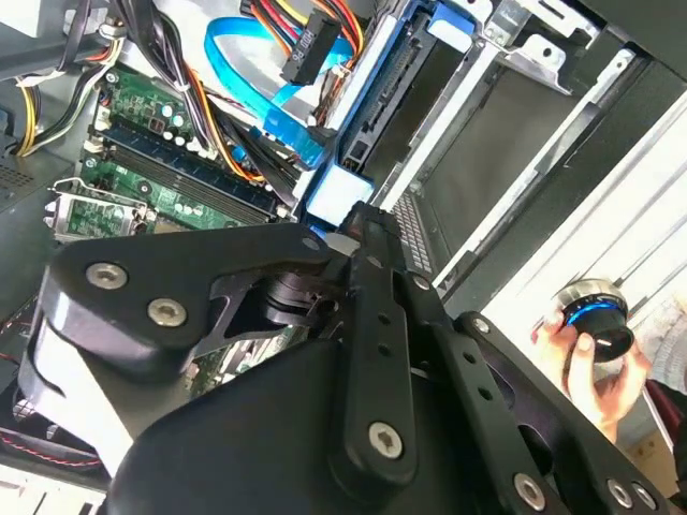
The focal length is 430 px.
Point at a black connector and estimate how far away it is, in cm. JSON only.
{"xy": [316, 42], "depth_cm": 13.5}
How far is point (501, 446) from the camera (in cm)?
7.2
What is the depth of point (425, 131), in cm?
18.4
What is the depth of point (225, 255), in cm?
9.0
